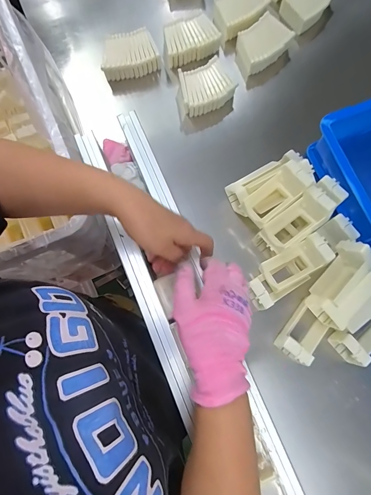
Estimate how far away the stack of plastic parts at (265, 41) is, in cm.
61.4
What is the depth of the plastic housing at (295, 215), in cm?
48.9
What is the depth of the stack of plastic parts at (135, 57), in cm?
60.6
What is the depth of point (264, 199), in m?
0.447
